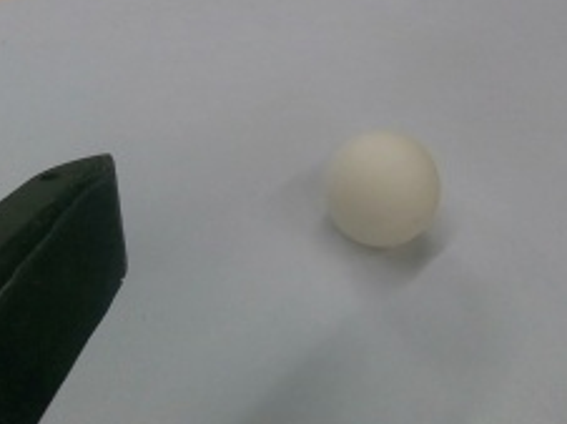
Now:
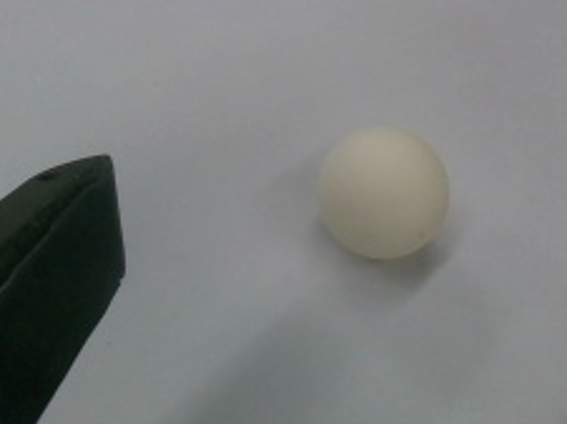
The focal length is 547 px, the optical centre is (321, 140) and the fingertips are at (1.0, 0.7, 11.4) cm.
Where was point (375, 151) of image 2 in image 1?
[374, 152]
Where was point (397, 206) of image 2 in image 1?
[395, 199]
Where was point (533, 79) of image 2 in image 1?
[522, 97]
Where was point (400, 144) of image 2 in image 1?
[398, 146]
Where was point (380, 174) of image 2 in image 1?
[378, 169]
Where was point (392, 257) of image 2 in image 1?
[393, 244]
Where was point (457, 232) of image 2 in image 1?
[453, 227]
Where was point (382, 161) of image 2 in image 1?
[381, 160]
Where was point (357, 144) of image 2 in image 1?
[358, 146]
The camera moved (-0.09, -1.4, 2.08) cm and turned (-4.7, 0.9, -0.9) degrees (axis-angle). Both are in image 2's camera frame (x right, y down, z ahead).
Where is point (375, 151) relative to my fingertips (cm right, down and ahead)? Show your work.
Match in image 1: (374, 152)
Lens distortion: small
Corrected for the turn = (374, 152) rotated by (4.7, -0.9, 0.9) degrees = (366, 108)
Parallax in y = 108 - 151 = -43 px
Pixels from centre = 108 - 140 = -32 px
Depth = (focal length · move down - pixels from centre · move ahead) / parallax = (547 · (-1.4) - (-32) · 2.08) / (-43) = (-765.8 - (-66.56)) / (-43) = -699.24 / (-43) = 16.3 cm
Right of the camera = (x - centre x) · depth / focal length = (375 - 321) · 16.3 / 547 = 1.6 cm
Down from the camera = (y - centre y) · depth / focal length = (151 - 140) · 16.3 / 547 = 0.3 cm
Offset = (right, down, depth) - fingertips = (1.6, 0.3, 16.3) - (1.0, 0.7, 11.4) = (0.6, -0.4, 4.9) cm
Between the fingers? no
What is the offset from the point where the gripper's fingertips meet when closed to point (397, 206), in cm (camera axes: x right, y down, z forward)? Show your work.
Match in image 1: (395, 199)
Lens distortion: small
Corrected for the turn = (395, 199) rotated by (4.7, -0.9, 0.9) degrees = (385, 155)
Parallax in y = 155 - 206 = -51 px
Pixels from centre = 155 - 140 = 15 px
Depth = (focal length · move down - pixels from centre · move ahead) / parallax = (547 · (-1.4) - 15 · 2.08) / (-51) = (-765.8 - 31.2) / (-51) = -797 / (-51) = 15.6 cm
Right of the camera = (x - centre x) · depth / focal length = (397 - 321) · 15.6 / 547 = 2.2 cm
Down from the camera = (y - centre y) · depth / focal length = (206 - 140) · 15.6 / 547 = 1.9 cm
Offset = (right, down, depth) - fingertips = (2.2, 1.9, 15.6) - (1.0, 0.7, 11.4) = (1.2, 1.2, 4.2) cm
Between the fingers? no
